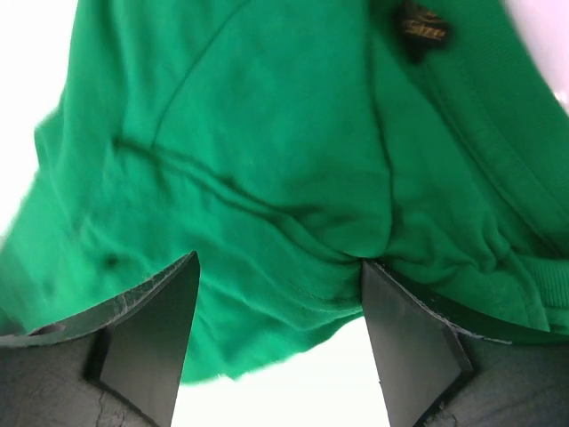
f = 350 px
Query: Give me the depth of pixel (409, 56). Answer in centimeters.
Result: Around 11.0 centimeters.
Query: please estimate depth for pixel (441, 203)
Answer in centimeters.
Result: Around 11.8 centimeters.
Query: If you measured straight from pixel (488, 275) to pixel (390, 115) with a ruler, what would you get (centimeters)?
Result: Around 6.3 centimeters.
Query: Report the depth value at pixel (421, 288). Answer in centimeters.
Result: Around 10.3 centimeters.
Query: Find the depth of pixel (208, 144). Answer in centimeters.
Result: Around 15.1 centimeters.
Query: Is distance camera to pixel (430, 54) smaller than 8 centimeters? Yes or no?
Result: No.
